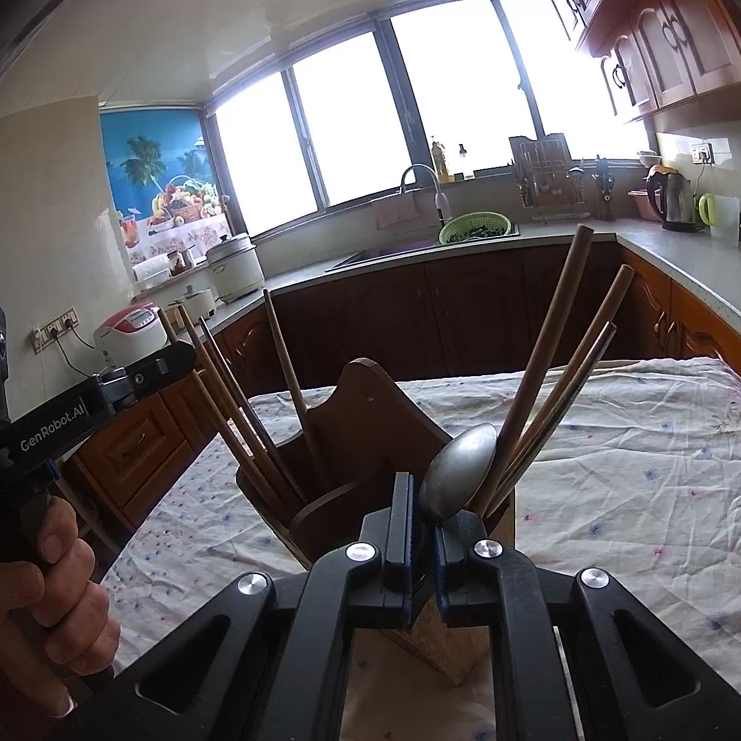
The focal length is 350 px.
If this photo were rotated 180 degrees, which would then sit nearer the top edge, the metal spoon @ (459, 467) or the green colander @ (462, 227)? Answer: the metal spoon
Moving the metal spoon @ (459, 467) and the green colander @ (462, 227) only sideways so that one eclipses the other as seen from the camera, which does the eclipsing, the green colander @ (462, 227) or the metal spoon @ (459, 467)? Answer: the metal spoon
